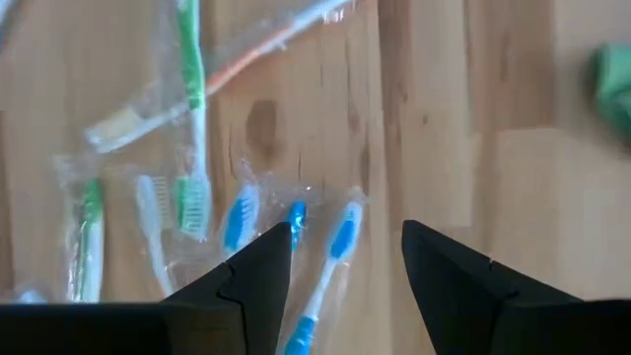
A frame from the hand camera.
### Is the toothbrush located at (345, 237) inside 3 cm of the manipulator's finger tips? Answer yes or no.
no

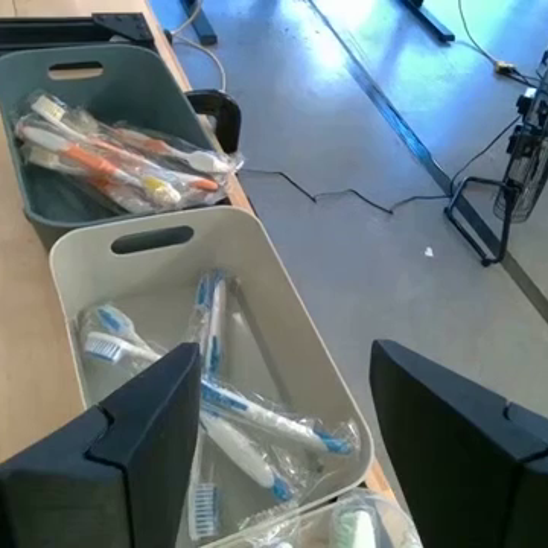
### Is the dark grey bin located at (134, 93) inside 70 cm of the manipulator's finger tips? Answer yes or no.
yes

